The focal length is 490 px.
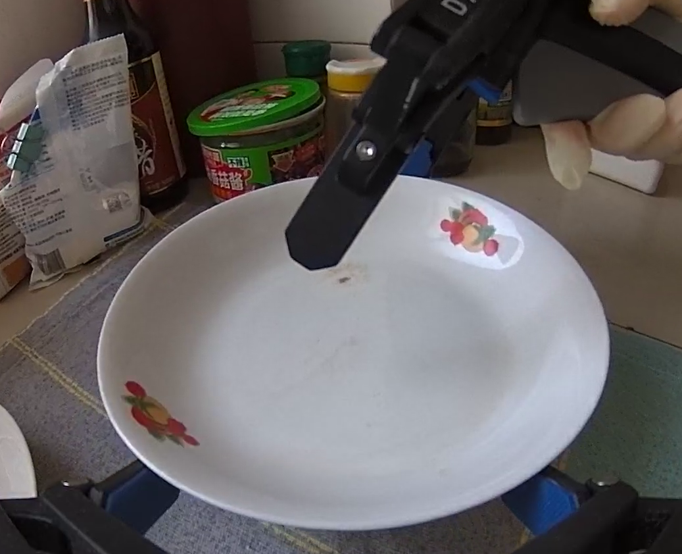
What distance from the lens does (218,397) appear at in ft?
0.522

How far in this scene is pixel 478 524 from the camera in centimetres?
16.8

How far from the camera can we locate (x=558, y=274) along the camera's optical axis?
0.550 feet

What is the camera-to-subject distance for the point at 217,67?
0.396m

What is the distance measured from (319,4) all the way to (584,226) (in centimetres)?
28.8

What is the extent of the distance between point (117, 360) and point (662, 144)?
215mm

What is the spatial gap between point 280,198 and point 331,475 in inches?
5.29

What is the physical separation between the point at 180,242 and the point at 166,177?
20.4cm

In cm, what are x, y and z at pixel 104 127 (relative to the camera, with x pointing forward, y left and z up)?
(30.7, 16.6, 10.9)

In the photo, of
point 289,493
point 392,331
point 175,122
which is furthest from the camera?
point 175,122

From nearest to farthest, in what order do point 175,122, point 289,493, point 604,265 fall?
point 289,493 < point 604,265 < point 175,122

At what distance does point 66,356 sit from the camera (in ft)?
0.842

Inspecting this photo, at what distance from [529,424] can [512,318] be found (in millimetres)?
53

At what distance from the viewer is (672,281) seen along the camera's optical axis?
0.928 feet

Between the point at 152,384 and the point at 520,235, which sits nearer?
the point at 152,384

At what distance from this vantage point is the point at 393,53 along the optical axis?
10.1 cm

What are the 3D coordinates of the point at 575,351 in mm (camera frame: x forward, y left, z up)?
(140, -73, -22)

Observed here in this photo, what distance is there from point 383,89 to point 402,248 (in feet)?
0.370

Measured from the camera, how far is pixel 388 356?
0.579 feet

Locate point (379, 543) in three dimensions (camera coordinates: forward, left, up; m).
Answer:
(0.164, -0.015, -0.099)

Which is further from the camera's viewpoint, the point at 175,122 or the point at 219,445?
the point at 175,122

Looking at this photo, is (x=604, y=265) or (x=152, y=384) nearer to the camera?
(x=152, y=384)

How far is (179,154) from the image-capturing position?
0.382 meters
